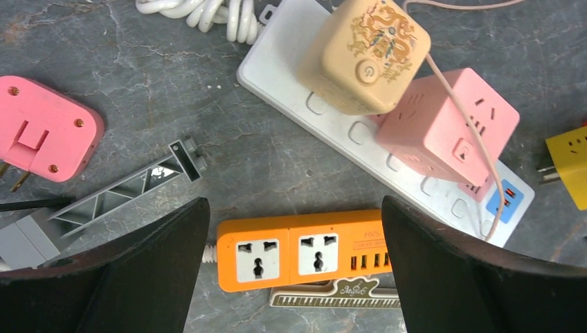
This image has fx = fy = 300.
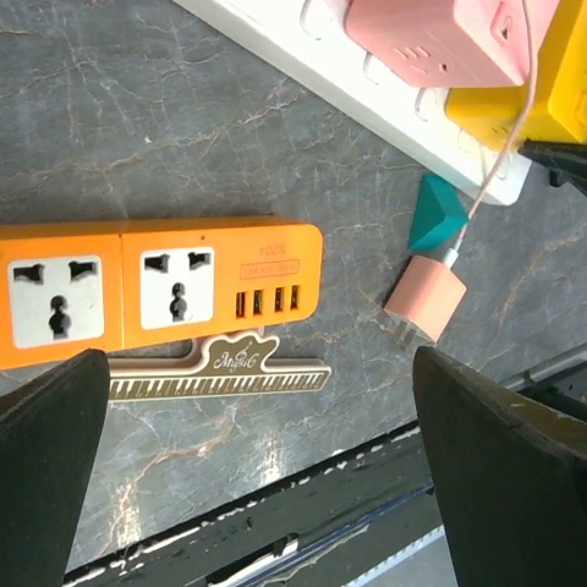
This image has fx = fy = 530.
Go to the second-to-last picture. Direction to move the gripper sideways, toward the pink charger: left.
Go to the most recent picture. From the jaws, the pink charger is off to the right as seen in the photo.
